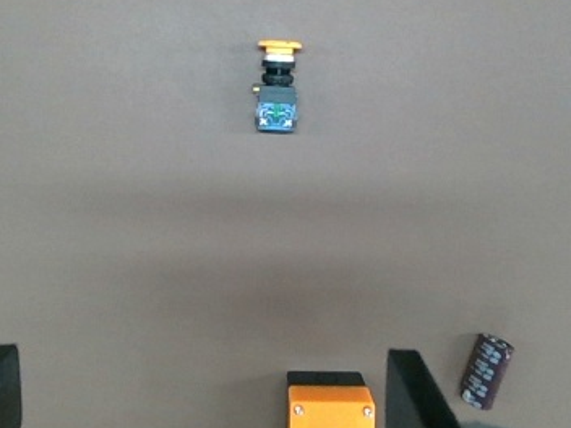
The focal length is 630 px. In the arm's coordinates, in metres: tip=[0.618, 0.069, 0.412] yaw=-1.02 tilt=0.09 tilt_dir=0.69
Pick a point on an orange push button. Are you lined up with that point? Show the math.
Orange push button: at (331, 417)
Where the gripper would land: (240, 190)
Error right in the image ≈ 0.076 m
Error up in the image ≈ -0.189 m
Image right, in the arm's axes = (cos(yaw), sin(yaw)) = (cos(-1.02), sin(-1.02)) = (0.523, -0.852)
Image up, in the arm's axes = (-sin(yaw), cos(yaw)) = (0.852, 0.523)
Move = error right × image right + error up × image up = 0.076 × (0.523, -0.852) + (-0.189) × (0.852, 0.523) = (-0.121, -0.164) m
Goal = tip + move = (0.618, 0.069) + (-0.121, -0.164) = (0.497, -0.095) m
Distance to move = √((-0.121)² + (-0.164)²) = 0.204 m
Lined up (within 0.02 m)? 0.204 ≥ 0.02, so no
